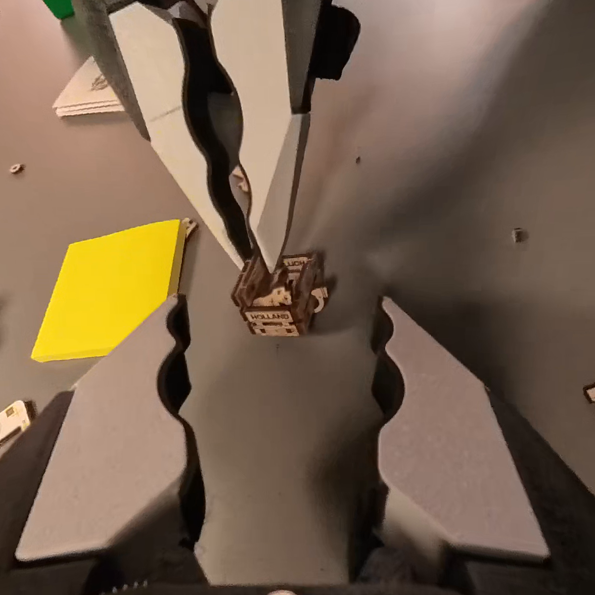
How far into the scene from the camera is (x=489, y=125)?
0.227 m

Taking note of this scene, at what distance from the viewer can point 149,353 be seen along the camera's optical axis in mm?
101

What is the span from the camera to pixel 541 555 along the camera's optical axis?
58mm

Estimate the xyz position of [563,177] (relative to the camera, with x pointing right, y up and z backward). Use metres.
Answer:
(0.121, 0.052, -0.198)

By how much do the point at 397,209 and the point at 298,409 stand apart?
0.112m

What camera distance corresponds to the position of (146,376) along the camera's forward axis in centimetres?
9.3

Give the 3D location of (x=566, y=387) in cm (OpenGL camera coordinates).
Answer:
(9.6, -3.4, -14.7)

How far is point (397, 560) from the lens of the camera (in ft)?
0.195

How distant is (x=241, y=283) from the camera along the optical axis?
0.561ft

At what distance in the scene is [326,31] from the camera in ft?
0.474

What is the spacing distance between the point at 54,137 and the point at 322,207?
0.825ft

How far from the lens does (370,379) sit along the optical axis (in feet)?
0.544

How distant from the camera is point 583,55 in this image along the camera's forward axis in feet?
0.780

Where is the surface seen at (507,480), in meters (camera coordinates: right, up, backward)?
(0.037, -0.033, -0.070)

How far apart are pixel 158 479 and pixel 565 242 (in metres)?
0.185
